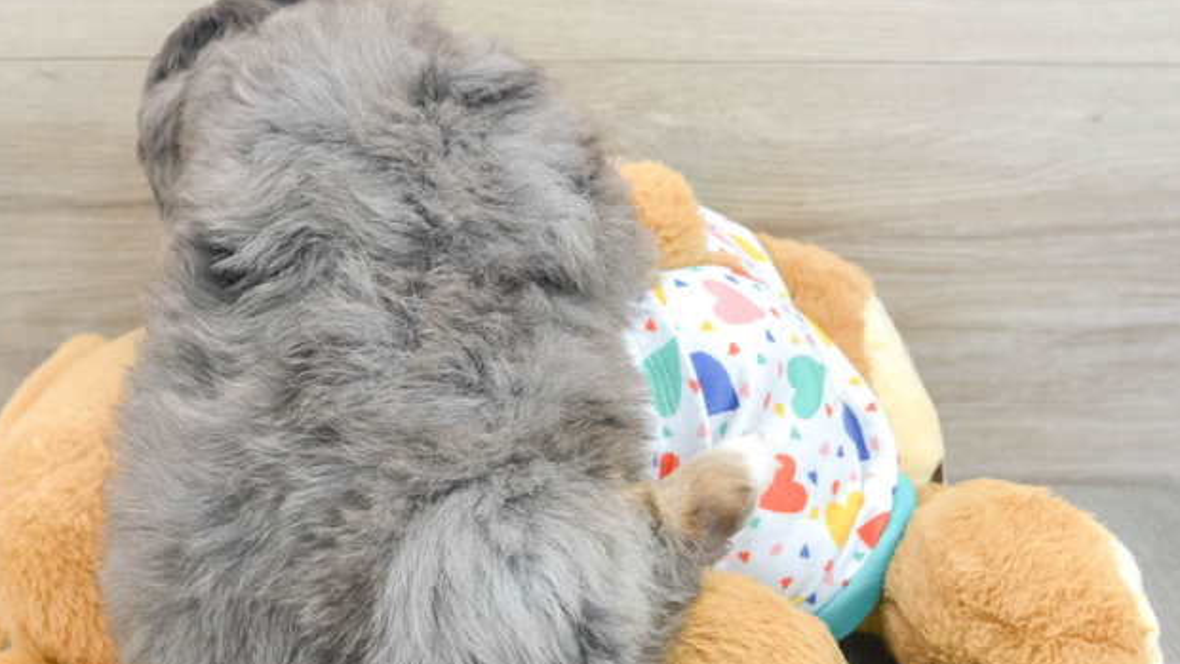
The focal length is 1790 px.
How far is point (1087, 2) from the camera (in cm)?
67.5
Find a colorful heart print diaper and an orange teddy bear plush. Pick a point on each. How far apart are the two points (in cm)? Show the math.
Colorful heart print diaper: pixel (792, 408), depth ≈ 58.2 cm
Orange teddy bear plush: pixel (737, 659), depth ≈ 52.9 cm
Difference in the image plane ≈ 7.7 cm
Depth difference = 58.2 - 52.9 = 5.3 cm
Total distance = sqrt(difference in the image plane^2 + depth difference^2) = sqrt(7.7^2 + 5.3^2) = 9.3 cm
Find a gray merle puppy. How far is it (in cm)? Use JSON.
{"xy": [393, 467], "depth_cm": 47.3}
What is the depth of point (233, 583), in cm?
48.1
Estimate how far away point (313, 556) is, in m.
0.474
